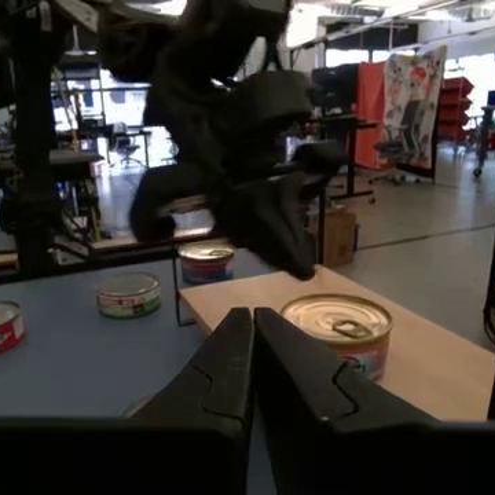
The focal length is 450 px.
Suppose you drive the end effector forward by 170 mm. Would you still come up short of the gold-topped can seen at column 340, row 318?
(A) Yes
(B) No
(A)
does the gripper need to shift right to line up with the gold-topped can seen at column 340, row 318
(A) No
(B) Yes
(B)
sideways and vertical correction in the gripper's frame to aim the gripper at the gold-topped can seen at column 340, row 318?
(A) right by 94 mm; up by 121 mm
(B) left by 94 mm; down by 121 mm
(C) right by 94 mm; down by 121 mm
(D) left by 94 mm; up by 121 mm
(C)
